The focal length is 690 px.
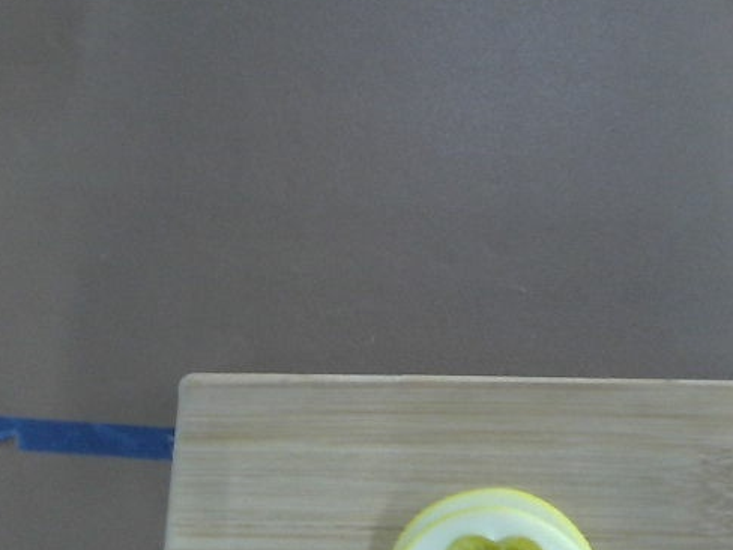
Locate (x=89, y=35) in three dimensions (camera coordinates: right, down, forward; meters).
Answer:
(-0.106, -0.092, 0.265)

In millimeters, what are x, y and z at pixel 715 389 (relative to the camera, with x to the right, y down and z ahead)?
(101, 33, 201)

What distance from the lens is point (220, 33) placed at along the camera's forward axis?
0.862ft

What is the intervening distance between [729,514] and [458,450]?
77 mm

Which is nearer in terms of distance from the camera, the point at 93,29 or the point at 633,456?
the point at 633,456

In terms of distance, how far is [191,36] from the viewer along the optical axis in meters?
0.263

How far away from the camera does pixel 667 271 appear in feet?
0.761

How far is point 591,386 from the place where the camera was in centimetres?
20.2

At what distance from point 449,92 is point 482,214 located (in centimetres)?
4.8

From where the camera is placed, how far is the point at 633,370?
22.4 cm

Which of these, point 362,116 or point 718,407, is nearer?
point 718,407

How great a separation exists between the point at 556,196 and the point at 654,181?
0.035 metres

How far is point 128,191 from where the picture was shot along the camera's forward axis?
24.8cm

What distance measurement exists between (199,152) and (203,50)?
0.042m

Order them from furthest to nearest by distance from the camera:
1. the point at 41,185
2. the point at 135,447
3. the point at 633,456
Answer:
1. the point at 41,185
2. the point at 135,447
3. the point at 633,456

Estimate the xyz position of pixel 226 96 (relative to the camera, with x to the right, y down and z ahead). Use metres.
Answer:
(-0.052, -0.066, 0.256)

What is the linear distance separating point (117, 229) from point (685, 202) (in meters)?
0.198

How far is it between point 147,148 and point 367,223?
0.278 feet

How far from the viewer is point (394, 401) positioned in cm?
20.3

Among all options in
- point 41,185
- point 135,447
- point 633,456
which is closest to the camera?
point 633,456

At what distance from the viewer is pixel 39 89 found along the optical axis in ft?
0.853

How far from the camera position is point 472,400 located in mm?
202

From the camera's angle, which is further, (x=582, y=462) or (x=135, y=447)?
(x=135, y=447)
